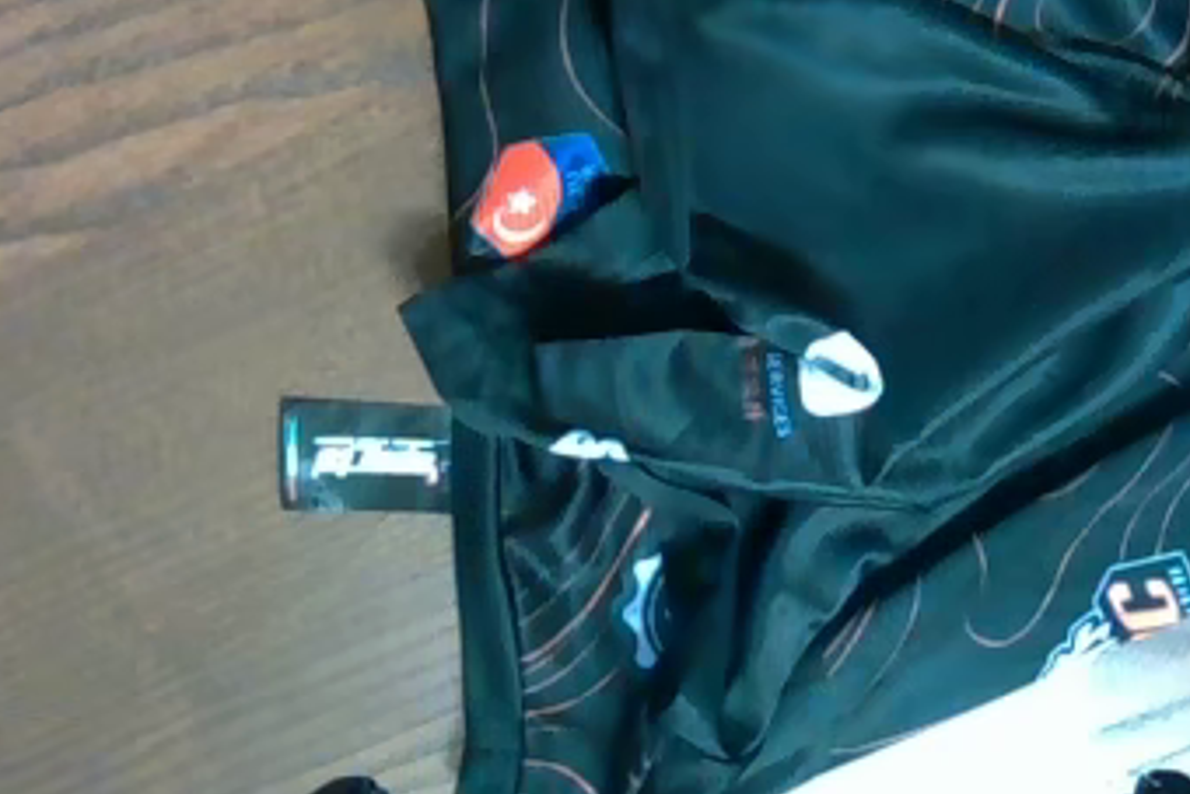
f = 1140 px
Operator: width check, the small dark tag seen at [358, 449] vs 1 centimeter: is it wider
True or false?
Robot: True.
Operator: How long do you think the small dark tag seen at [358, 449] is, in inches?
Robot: 1.8 inches.
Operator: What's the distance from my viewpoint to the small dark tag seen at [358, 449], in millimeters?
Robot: 313 millimeters.
